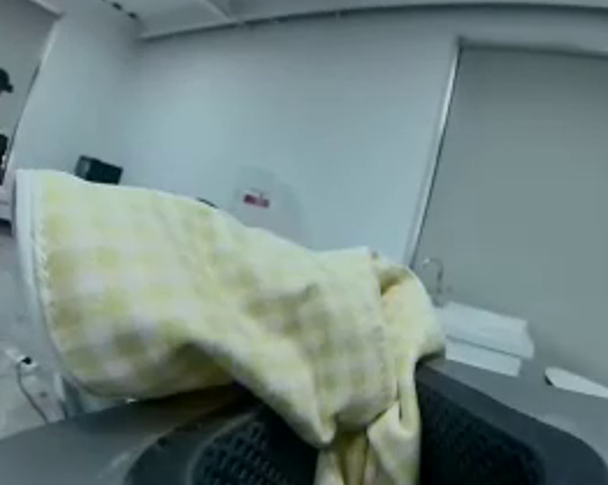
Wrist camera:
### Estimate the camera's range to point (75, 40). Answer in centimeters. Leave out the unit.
329.1

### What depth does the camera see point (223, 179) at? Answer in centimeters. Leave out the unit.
286.4

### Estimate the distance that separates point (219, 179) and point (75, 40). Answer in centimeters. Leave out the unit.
257.8

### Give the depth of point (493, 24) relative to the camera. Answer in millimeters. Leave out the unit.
1786

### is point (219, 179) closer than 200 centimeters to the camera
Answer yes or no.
no

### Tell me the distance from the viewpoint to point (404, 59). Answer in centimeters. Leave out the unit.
210.2

